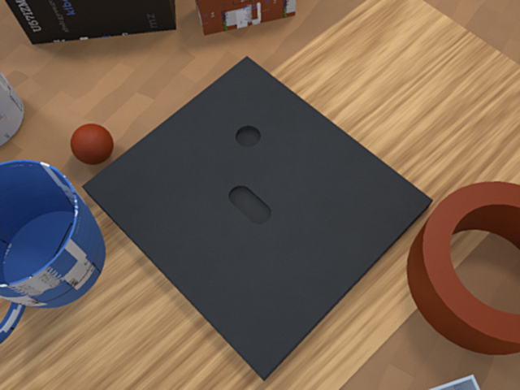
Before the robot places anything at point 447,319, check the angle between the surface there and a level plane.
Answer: 90°
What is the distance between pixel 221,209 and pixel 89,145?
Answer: 0.118 meters
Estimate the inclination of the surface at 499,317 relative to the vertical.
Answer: 90°
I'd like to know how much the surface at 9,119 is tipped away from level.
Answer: 90°
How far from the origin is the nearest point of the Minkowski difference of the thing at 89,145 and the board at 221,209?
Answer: 0.007 meters
